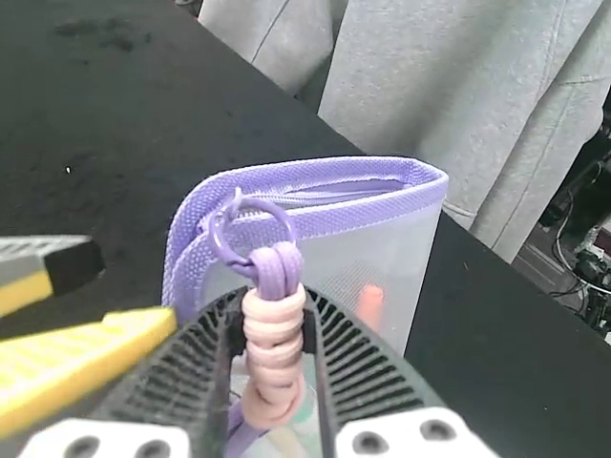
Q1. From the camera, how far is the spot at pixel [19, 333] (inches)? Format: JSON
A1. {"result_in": 11.5}

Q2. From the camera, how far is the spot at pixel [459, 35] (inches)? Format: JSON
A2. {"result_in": 20.3}

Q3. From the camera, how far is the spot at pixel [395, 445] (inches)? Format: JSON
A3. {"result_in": 2.9}

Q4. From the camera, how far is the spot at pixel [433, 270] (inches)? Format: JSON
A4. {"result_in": 15.4}

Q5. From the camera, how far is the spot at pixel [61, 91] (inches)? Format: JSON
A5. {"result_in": 17.0}

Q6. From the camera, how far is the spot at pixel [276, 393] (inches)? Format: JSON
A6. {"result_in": 4.7}

